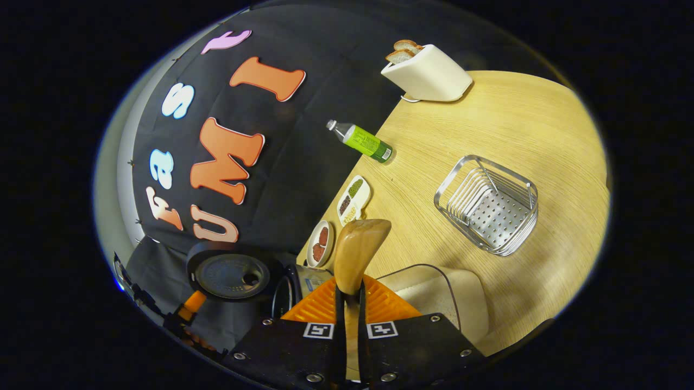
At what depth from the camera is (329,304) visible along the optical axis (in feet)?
0.290

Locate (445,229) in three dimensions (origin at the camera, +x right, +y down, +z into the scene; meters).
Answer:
(0.160, 0.062, 0.245)

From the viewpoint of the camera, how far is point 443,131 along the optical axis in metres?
0.323

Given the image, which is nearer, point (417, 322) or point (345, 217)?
point (417, 322)

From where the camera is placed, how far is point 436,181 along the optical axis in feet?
0.991

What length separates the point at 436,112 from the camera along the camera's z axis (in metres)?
0.361

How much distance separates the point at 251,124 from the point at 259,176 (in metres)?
0.246

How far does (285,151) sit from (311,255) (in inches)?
18.96

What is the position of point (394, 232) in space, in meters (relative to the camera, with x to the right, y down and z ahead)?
(0.101, 0.090, 0.352)

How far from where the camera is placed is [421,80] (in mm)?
279

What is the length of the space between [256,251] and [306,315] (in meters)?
0.292

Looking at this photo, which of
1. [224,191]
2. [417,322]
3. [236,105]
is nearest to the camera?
[417,322]

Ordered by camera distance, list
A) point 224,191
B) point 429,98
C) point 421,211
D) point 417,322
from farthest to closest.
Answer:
1. point 224,191
2. point 429,98
3. point 421,211
4. point 417,322

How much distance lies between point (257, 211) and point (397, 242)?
25.93 inches

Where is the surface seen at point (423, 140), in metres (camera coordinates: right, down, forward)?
(0.186, -0.152, 0.379)

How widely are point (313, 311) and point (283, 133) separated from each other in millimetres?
645

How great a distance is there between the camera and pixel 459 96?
0.885ft

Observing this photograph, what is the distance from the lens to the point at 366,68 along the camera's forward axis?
0.486 meters

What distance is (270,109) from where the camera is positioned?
20.42 inches

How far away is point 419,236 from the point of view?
288mm

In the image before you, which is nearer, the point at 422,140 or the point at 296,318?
the point at 296,318

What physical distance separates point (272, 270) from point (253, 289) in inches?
4.22

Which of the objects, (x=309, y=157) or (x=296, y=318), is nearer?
(x=296, y=318)
